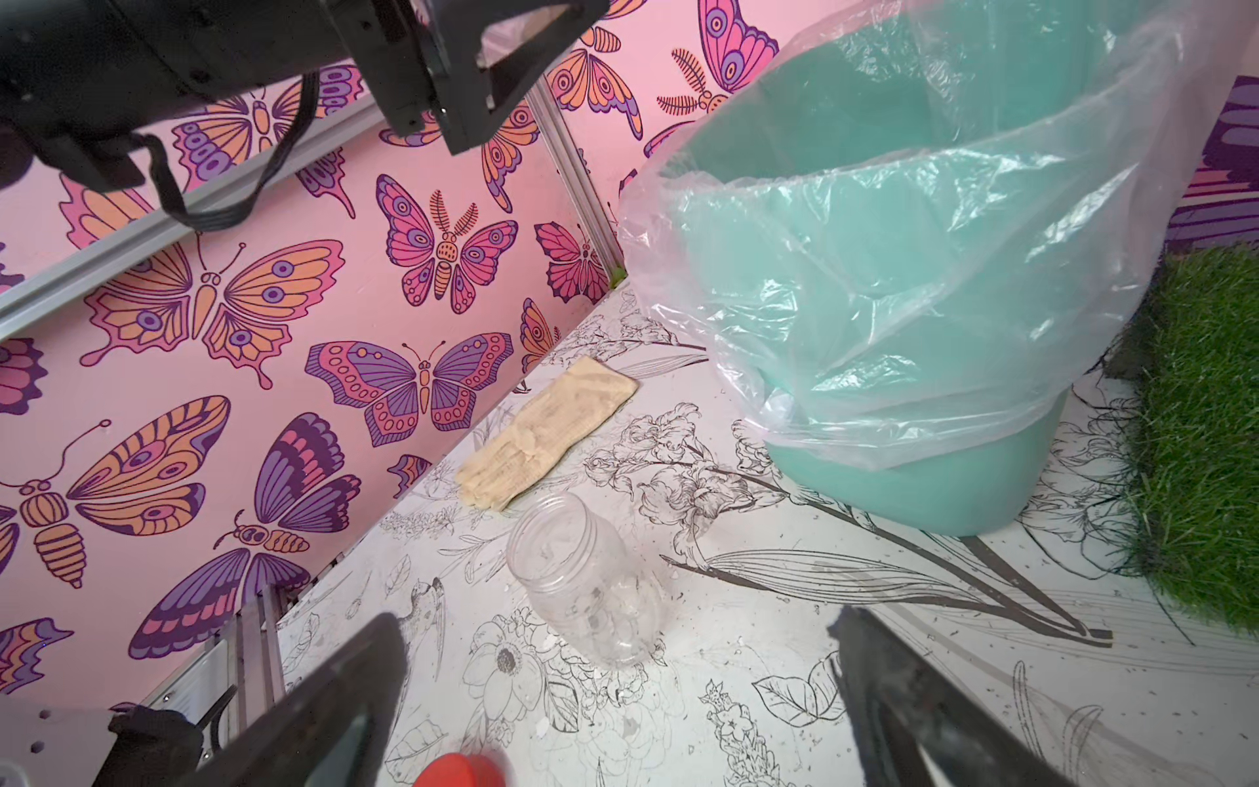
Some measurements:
If you faced the camera, which of your ears, left or right, would be nearer to the teal bin seen at 898,231? Answer: left
Which of the image's two halves, left or right, should you print if you want the part of the teal bin seen at 898,231 in the print? Answer: right
